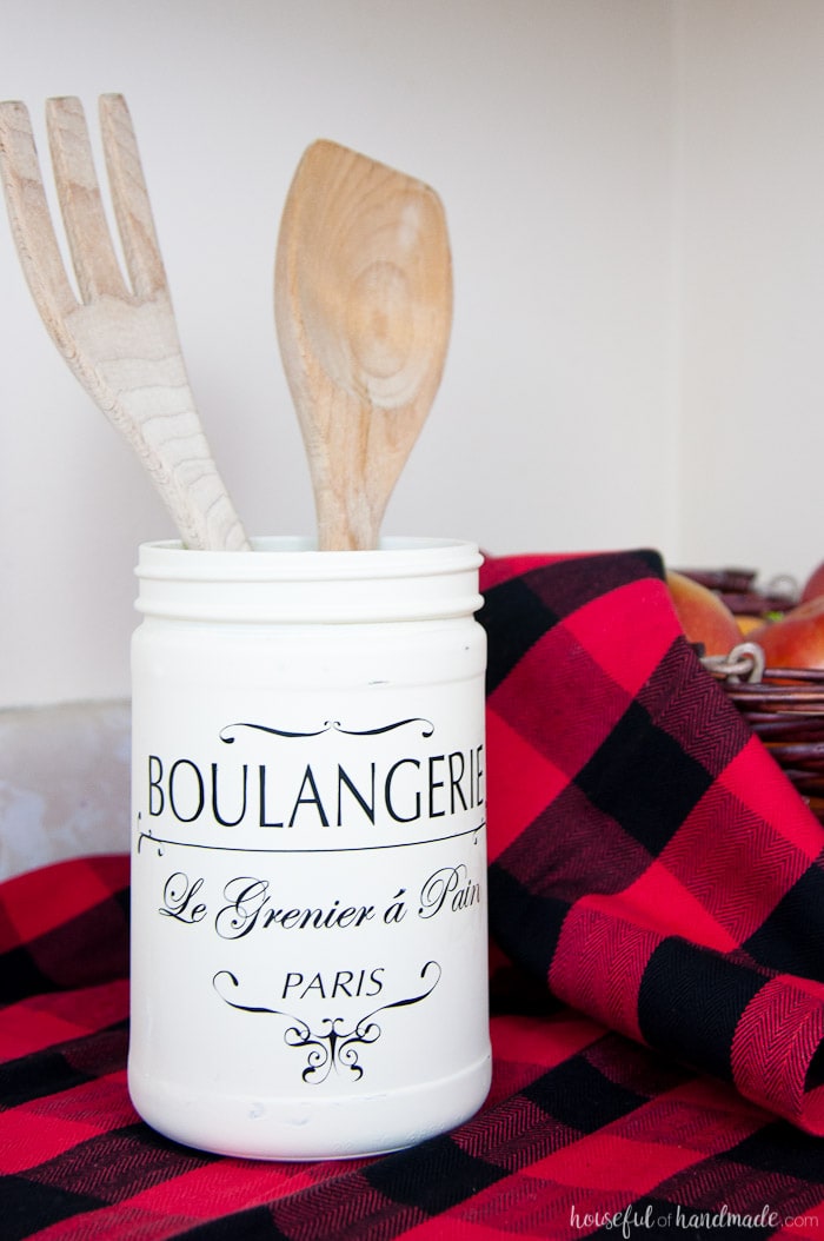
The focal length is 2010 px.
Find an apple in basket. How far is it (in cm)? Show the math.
Pixel: (703, 615)
Edge pixels: (666, 570), (730, 650)
Apparent span = sqrt((730 - 666)^2 + (650 - 570)^2) = 102 px
Actual span ≈ 4.2 cm
Distance from the camera = focal length * actual span / apparent span = 2010 * 4.2 / 102 = 82.8 cm
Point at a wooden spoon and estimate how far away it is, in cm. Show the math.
Pixel: (360, 326)
Edge pixels: (357, 546), (360, 156)
Apparent span = sqrt((360 - 357)^2 + (546 - 156)^2) = 390 px
Actual span ≈ 14.0 cm
Distance from the camera = focal length * actual span / apparent span = 2010 * 14.0 / 390 = 72.2 cm
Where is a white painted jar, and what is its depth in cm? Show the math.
Pixel: (307, 847)
Edge pixels: (307, 544), (307, 1154)
Apparent span = 1154 - 544 = 610 px
Actual span ≈ 19.2 cm
Distance from the camera = focal length * actual span / apparent span = 2010 * 19.2 / 610 = 63.3 cm
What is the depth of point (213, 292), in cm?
86.3
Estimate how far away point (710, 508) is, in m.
1.091
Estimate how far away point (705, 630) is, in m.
0.819
